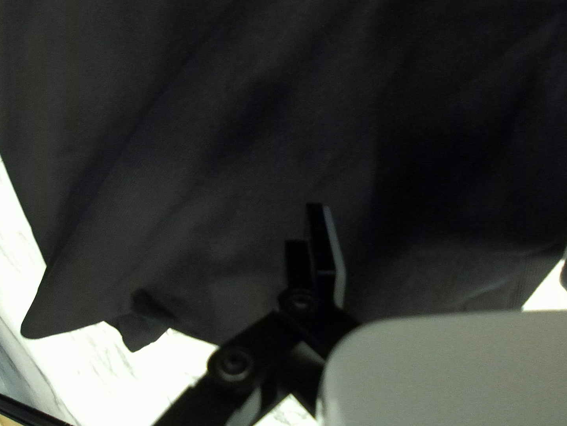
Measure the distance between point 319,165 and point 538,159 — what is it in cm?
8.3

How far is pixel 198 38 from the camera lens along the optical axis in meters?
0.191

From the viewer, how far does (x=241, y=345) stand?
0.096 meters

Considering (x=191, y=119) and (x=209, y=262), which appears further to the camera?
(x=209, y=262)

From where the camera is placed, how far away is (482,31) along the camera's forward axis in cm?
14.8

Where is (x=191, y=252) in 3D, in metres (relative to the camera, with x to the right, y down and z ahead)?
(-0.053, 0.023, 0.244)

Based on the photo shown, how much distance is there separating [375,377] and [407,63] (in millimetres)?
128

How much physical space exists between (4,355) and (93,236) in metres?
0.316

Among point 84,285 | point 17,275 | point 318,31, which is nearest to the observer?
point 318,31

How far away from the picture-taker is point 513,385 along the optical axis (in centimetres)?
6.6

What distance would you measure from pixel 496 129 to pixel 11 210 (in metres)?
0.336

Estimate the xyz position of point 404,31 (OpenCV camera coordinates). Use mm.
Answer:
(44, -66, 157)

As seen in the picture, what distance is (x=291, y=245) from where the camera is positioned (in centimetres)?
13.1

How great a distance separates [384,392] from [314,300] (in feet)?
0.122

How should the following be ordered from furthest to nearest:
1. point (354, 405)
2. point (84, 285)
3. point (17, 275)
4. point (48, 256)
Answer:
point (17, 275) > point (48, 256) > point (84, 285) > point (354, 405)

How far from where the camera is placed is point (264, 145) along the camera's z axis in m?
0.198

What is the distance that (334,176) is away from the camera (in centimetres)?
19.1

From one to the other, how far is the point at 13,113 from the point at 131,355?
0.200m

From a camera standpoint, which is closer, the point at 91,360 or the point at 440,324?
the point at 440,324

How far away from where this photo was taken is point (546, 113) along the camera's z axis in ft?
0.479

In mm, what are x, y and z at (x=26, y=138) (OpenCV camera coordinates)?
(-165, -48, 269)

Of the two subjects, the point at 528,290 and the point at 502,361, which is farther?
the point at 528,290

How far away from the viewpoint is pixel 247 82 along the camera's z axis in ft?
0.614
